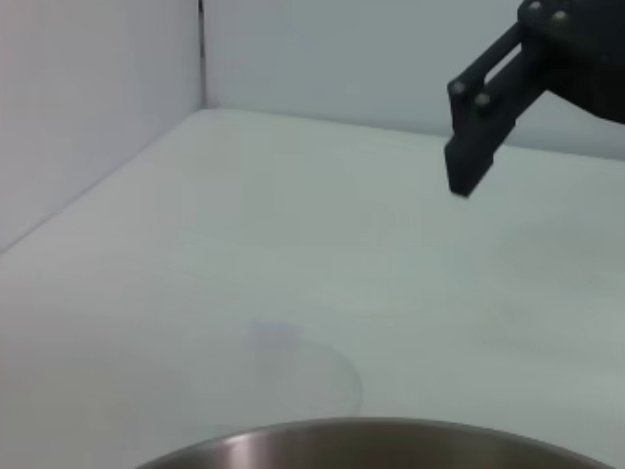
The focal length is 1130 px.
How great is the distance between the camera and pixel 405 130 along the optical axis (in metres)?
0.85

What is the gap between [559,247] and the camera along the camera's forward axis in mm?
677

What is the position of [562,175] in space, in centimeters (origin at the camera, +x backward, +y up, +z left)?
(-78.1, 4.1, -17.3)

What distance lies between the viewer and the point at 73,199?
72.5 centimetres

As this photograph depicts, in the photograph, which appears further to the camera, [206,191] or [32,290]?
[206,191]

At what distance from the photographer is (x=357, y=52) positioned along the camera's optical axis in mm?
842

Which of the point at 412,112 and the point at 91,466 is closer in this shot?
the point at 91,466

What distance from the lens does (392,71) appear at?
840 millimetres

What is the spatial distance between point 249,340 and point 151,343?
4.9 centimetres

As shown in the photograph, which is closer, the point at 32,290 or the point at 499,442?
the point at 499,442

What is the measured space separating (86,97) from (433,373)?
1.003 ft

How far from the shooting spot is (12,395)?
526 mm

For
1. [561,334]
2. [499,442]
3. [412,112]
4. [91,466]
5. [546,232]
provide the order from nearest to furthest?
[499,442]
[91,466]
[561,334]
[546,232]
[412,112]

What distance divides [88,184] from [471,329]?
0.934 ft

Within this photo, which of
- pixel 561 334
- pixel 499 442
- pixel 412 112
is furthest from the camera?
pixel 412 112

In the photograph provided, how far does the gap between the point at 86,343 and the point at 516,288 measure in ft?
0.78

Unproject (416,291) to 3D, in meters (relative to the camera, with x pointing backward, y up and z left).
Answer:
(-0.625, -0.032, -0.058)

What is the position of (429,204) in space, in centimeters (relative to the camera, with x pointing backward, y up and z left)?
(-73.1, 1.9, -7.6)

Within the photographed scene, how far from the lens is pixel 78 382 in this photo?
21.14 inches

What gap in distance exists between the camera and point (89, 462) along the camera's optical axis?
481 mm

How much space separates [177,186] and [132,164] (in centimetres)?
4.9

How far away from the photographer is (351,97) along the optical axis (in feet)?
2.82

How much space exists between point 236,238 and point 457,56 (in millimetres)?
241
